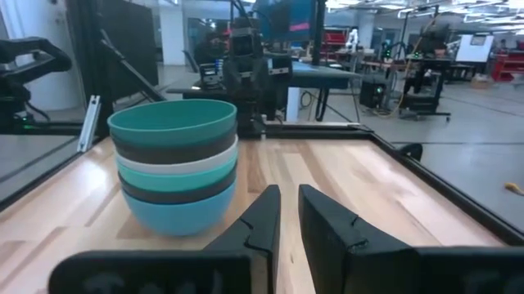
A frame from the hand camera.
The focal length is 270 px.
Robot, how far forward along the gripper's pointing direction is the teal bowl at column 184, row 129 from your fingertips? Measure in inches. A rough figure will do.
6 in.

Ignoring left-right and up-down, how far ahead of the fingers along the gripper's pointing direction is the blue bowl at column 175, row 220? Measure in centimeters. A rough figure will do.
16 cm.

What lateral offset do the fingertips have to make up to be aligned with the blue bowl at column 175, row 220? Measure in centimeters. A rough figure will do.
11 cm to the left.

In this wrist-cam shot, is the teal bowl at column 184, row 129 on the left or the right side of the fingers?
Left.

